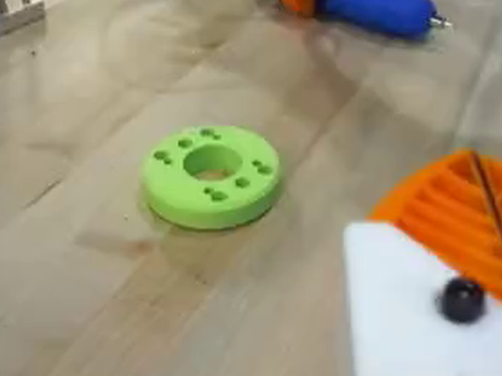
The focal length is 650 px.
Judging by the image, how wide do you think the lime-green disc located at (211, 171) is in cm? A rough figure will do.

Something like 8 cm.

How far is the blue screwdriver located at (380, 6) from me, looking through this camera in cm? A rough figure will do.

Roughly 60 cm from the viewpoint.

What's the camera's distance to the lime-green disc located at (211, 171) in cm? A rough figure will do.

About 44 cm.

